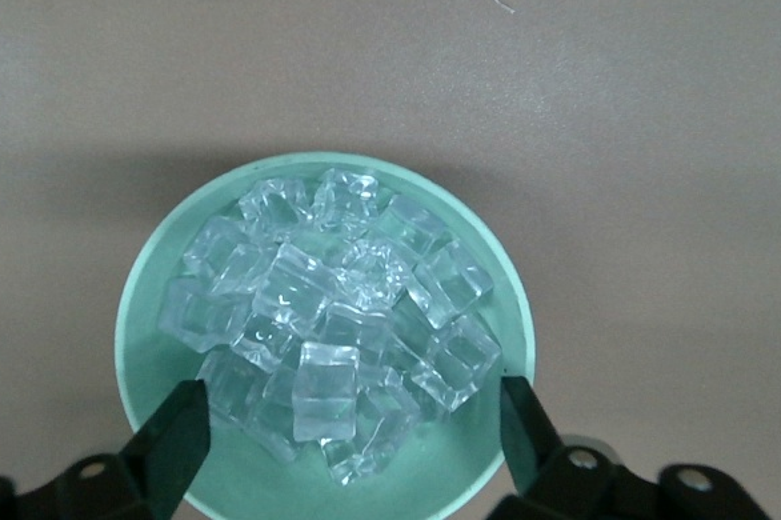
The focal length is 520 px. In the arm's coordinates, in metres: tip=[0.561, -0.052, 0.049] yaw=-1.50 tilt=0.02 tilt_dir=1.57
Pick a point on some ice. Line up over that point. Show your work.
Ice: at (324, 386)
Spot straight below the gripper: (358, 361)
Error right in the image ≈ -0.013 m
Error up in the image ≈ -0.010 m
Image right, in the arm's axes = (cos(yaw), sin(yaw)) = (cos(-1.50), sin(-1.50)) = (0.071, -0.997)
Image up, in the arm's axes = (-sin(yaw), cos(yaw)) = (0.997, 0.071)
Move = error right × image right + error up × image up = -0.013 × (0.071, -0.997) + (-0.010) × (0.997, 0.071) = (-0.011, 0.012) m
Goal = tip + move = (0.561, -0.052) + (-0.011, 0.012) = (0.550, -0.040) m
Length of the move = √((-0.011)² + 0.012²) = 0.016 m
Lined up to begin with (within 0.02 m)? 0.016 < 0.02, so yes
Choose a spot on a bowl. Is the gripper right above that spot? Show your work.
Bowl: at (445, 463)
Spot straight below the gripper: (358, 361)
Error right in the image ≈ 0.030 m
Error up in the image ≈ -0.034 m
Image right, in the arm's axes = (cos(yaw), sin(yaw)) = (cos(-1.50), sin(-1.50)) = (0.071, -0.997)
Image up, in the arm's axes = (-sin(yaw), cos(yaw)) = (0.997, 0.071)
Move = error right × image right + error up × image up = 0.030 × (0.071, -0.997) + (-0.034) × (0.997, 0.071) = (-0.032, -0.032) m
Goal = tip + move = (0.561, -0.052) + (-0.032, -0.032) = (0.529, -0.084) m
Length of the move = √((-0.032)² + (-0.032)²) = 0.045 m
Lined up (within 0.02 m)? 0.045 ≥ 0.02, so no
